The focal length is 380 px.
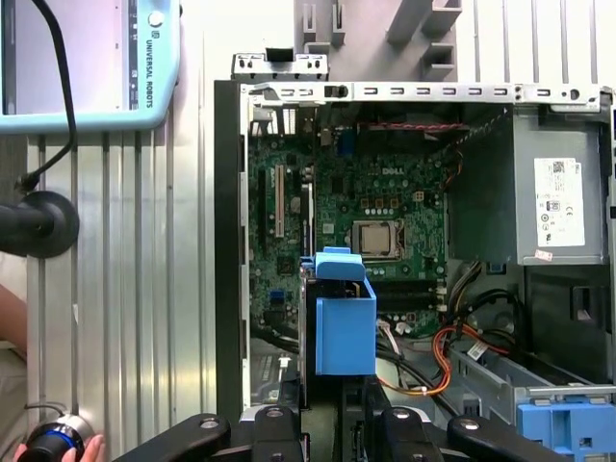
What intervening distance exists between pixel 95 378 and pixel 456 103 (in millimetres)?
505

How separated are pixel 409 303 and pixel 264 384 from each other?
0.663 feet

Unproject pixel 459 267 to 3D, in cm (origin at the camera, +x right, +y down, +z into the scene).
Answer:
(19.1, 3.9, 47.9)

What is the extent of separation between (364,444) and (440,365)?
0.32 m

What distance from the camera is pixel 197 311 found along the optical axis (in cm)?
47.2

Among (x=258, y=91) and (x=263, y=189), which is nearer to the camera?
(x=258, y=91)

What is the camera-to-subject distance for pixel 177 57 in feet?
1.45

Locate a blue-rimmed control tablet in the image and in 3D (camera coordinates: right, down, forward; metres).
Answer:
(88, 121), at (-0.256, -0.132, 0.437)

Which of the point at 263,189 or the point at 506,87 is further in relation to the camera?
the point at 263,189

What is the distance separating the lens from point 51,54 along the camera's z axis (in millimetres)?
449

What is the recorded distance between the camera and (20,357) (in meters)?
0.64

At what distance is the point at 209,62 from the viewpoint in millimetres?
483

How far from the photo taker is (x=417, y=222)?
1.536ft

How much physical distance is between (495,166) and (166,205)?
0.37 meters

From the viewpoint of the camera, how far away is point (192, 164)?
0.48 m

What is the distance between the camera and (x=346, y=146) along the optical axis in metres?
0.45

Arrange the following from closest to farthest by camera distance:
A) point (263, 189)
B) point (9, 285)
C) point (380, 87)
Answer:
1. point (380, 87)
2. point (263, 189)
3. point (9, 285)

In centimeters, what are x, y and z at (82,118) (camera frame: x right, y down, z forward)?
(-26.2, -13.6, 43.7)
